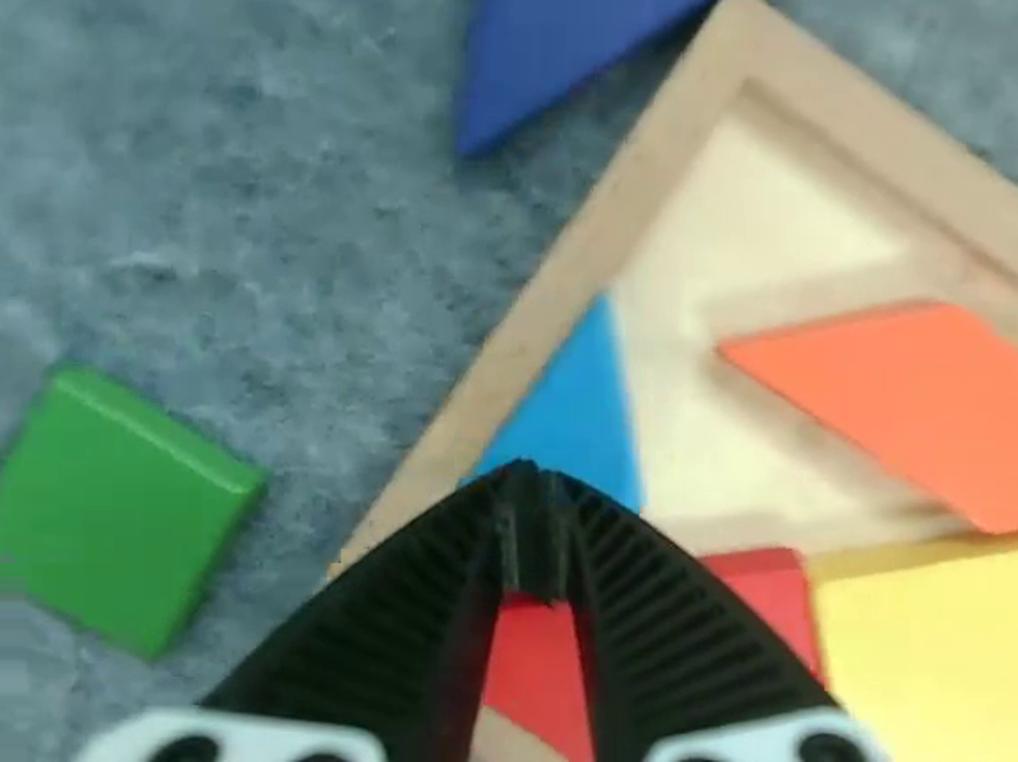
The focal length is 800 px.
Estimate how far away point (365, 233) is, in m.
0.125
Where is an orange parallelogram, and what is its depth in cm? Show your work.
Position in the image: (942, 409)
Edges: (896, 476), (991, 328)
Span in pixels = sqrt((991 - 896)^2 + (476 - 328)^2) = 176 px
Physical span ≈ 2.5 cm
Distance = focal length * physical span / span in pixels = 800 * 2.5 / 176 = 11.4 cm
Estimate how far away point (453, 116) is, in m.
0.121
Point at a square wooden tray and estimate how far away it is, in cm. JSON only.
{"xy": [587, 256], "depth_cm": 11.6}
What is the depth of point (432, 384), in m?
0.128
